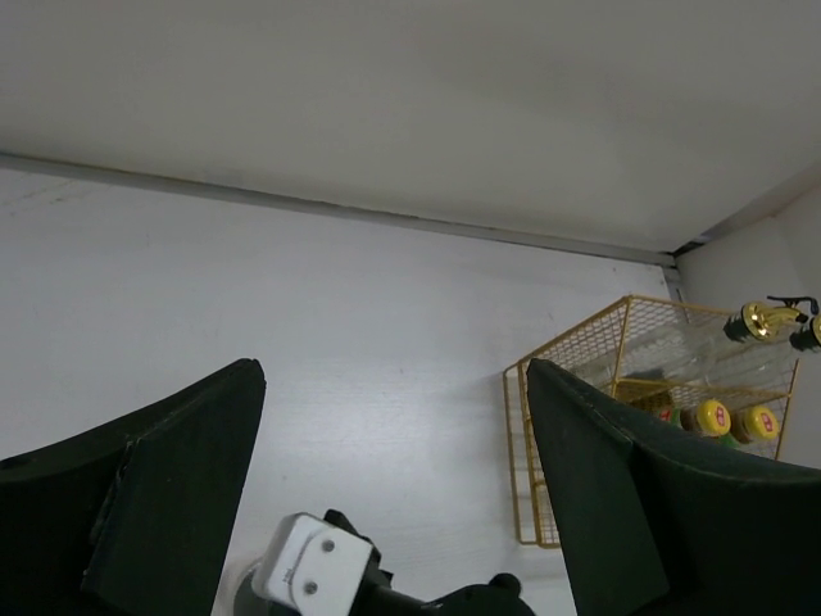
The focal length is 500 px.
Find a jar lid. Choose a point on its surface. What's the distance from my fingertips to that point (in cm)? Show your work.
Where the fingertips would meet: pixel (394, 369), depth ~ 14.9 cm
Jar lid: pixel (713, 416), depth ~ 46.7 cm
Forward = object depth - fingertip depth = 46.7 - 14.9 = 31.8 cm
Right of the fingertips ~ 28.7 cm
Down from the fingertips ~ 7.9 cm
Straight-line distance = sqrt(forward**2 + right**2 + down**2) = sqrt(31.8**2 + 28.7**2 + 7.9**2) = 43.6 cm
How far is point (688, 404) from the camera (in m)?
0.54
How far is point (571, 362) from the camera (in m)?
0.67
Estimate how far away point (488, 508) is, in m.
0.59
